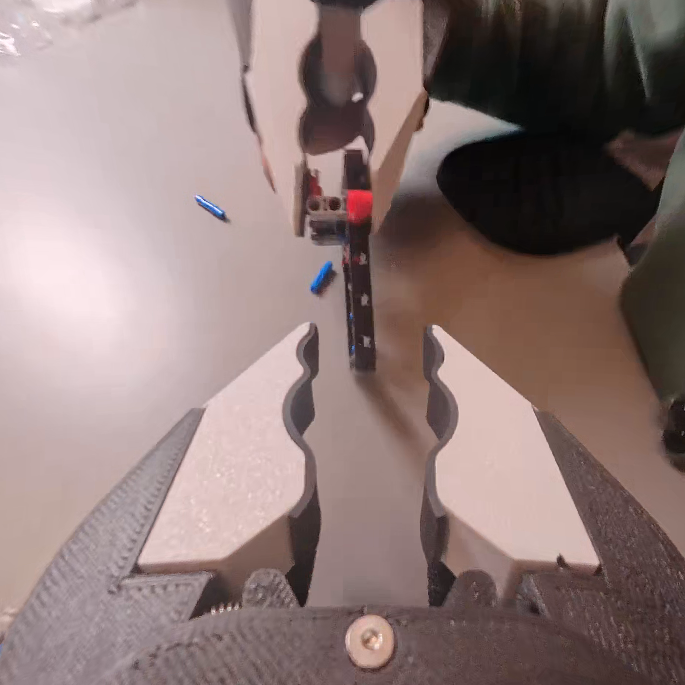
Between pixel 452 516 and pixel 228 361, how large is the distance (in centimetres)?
16.2

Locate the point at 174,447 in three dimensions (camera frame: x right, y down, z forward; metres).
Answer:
(-0.034, 0.022, 0.085)

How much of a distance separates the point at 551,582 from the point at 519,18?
0.341 m

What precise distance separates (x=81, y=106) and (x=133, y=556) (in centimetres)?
37.6

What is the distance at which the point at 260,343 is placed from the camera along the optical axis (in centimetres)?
21.8

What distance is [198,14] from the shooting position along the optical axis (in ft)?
1.528

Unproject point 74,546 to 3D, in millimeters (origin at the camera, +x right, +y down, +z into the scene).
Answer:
(-43, 33, 66)

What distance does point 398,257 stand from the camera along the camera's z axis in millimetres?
271

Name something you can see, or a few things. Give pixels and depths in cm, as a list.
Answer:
- grey table [49,302]: 22.0 cm

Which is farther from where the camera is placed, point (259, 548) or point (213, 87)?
point (213, 87)

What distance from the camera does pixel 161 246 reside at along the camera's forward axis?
253 millimetres

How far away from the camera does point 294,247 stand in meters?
0.265

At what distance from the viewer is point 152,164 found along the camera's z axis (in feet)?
0.983

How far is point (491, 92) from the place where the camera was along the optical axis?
0.301m

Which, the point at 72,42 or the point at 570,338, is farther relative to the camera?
the point at 72,42

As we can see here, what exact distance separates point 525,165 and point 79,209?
0.318 m

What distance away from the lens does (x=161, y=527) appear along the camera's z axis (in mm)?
68
